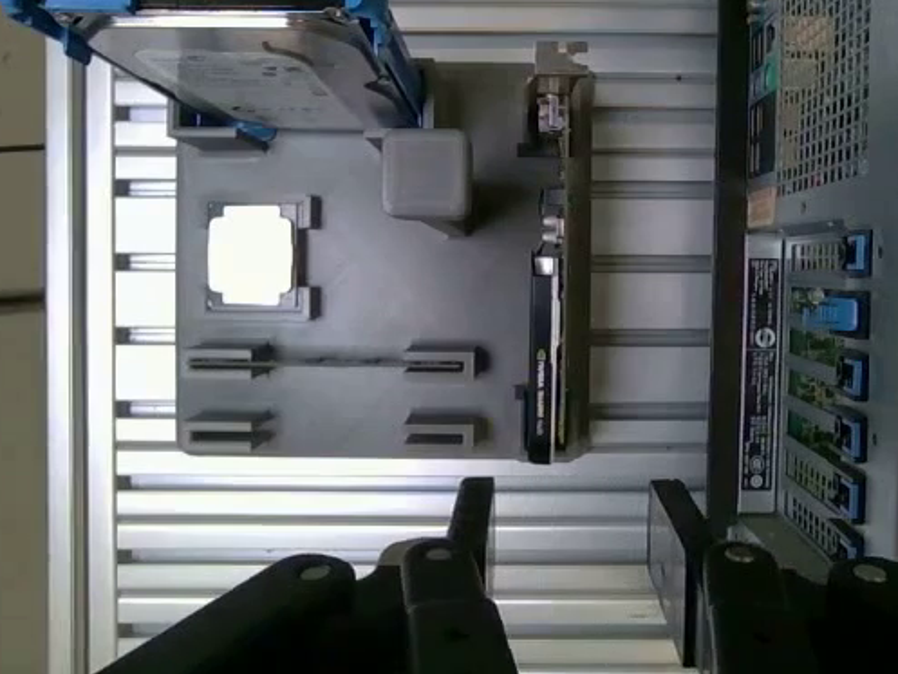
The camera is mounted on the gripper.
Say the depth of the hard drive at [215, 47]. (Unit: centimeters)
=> 24.5 cm
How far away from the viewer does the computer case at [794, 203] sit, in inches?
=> 11.7 in
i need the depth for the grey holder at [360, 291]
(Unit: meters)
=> 0.373 m
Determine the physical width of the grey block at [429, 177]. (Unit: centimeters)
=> 3.0 cm
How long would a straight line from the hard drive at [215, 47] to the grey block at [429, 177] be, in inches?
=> 3.5 in
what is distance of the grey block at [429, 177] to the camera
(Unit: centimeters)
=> 23.4 cm
